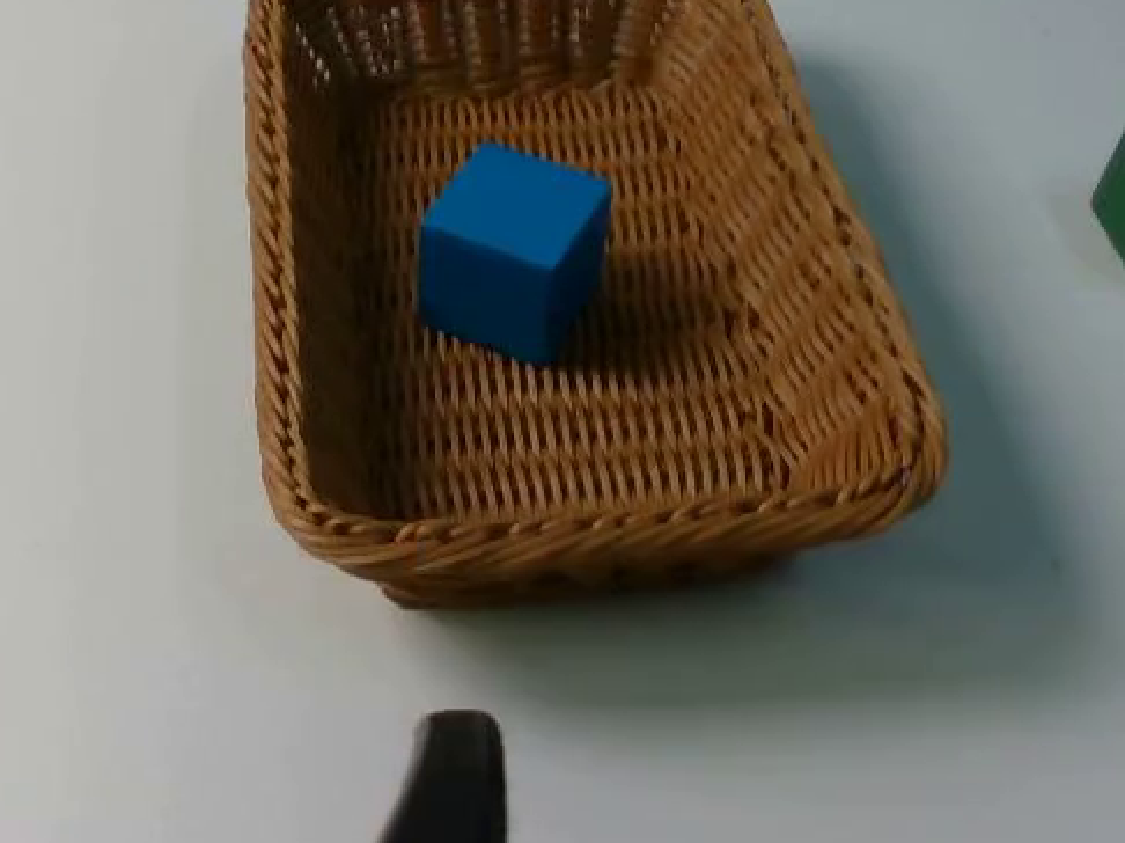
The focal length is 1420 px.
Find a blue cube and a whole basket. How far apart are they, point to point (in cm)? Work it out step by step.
Blue cube: pixel (515, 248), depth ≈ 47.2 cm
Whole basket: pixel (825, 422), depth ≈ 46.1 cm
Offset in the image plane ≈ 11.5 cm
Depth offset = 47.2 − 46.1 = 1.1 cm
Distance = √(offset in the image plane² + depth offset²) = √(11.5² + 1.1²) = 11.6 cm
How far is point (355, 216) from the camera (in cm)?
56.2
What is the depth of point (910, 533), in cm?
47.4
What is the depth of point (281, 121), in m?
0.52
